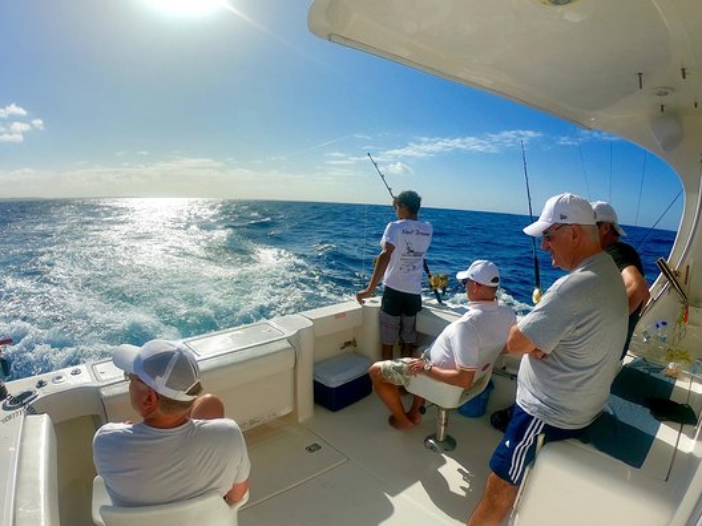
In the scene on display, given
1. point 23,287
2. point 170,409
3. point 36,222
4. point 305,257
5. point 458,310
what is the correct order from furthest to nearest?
point 36,222
point 305,257
point 23,287
point 458,310
point 170,409

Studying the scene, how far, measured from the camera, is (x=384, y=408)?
2500mm

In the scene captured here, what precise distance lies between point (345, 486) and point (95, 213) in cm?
2269

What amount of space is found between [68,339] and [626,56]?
18.7 ft

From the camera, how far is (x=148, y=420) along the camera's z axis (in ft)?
3.14

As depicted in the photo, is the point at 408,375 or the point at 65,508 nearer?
the point at 65,508

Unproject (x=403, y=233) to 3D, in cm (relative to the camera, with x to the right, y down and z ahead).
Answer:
(32, -19, 250)

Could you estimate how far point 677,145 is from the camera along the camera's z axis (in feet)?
8.12

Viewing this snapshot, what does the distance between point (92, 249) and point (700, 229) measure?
1089cm

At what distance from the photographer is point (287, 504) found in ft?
5.58

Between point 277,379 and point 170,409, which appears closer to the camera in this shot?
point 170,409

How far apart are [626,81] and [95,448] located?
2432 mm

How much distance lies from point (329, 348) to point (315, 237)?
32.8ft

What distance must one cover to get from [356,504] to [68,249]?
407 inches

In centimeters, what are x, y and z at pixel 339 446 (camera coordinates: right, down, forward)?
(-7, 99, 210)

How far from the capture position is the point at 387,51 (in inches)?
55.5

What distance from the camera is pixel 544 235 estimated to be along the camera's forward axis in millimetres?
1325

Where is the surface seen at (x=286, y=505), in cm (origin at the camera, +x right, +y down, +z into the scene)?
(-29, 106, 169)

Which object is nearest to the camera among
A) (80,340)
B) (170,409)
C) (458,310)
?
(170,409)

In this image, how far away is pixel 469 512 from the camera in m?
1.75

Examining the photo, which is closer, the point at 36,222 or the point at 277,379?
the point at 277,379

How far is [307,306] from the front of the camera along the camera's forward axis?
6065 millimetres

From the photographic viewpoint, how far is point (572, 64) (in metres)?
1.62
